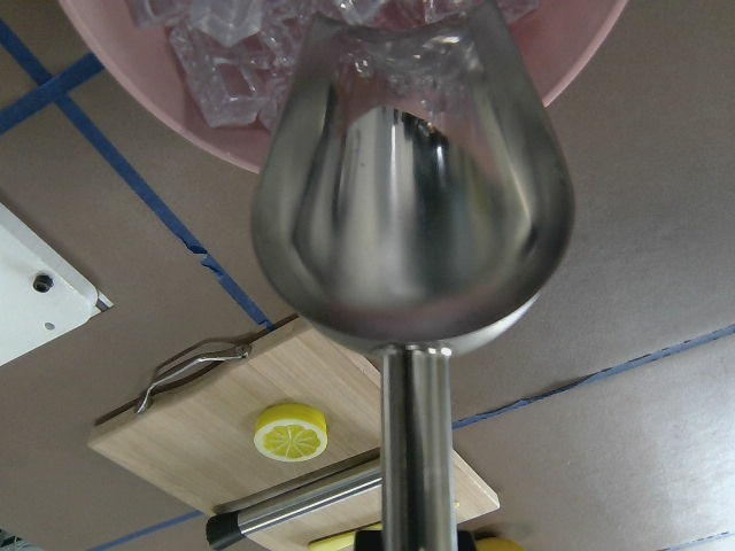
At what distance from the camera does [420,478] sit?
0.098 meters

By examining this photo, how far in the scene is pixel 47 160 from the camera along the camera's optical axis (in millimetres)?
306

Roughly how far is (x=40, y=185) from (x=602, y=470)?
0.564 metres

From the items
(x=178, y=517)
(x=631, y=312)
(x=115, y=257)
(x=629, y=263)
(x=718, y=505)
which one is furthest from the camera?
(x=718, y=505)

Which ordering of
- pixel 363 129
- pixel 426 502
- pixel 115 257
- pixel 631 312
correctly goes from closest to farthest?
pixel 426 502 → pixel 363 129 → pixel 115 257 → pixel 631 312

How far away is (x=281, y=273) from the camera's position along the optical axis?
0.120 metres

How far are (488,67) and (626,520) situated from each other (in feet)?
2.199

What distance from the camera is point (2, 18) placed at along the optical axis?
25.9 cm

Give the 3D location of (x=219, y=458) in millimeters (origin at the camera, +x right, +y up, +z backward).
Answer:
(-132, -164, -471)

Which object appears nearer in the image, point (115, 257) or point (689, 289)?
point (115, 257)

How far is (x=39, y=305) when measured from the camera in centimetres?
35.5

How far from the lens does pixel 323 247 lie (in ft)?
0.378

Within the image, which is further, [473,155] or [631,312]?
[631,312]

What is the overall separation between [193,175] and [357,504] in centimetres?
36.9

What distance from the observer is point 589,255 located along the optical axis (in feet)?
1.233

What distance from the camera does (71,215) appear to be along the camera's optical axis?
0.329 meters

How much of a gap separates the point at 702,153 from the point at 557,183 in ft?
0.894

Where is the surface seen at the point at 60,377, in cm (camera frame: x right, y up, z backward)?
(-24.3, -8.1, -41.7)

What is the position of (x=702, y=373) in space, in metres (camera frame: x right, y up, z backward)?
(0.293, -0.088, -0.465)

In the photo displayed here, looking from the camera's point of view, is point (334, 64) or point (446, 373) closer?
point (446, 373)

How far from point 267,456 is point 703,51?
0.436 metres

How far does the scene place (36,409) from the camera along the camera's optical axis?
0.439 metres

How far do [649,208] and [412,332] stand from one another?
30.8cm
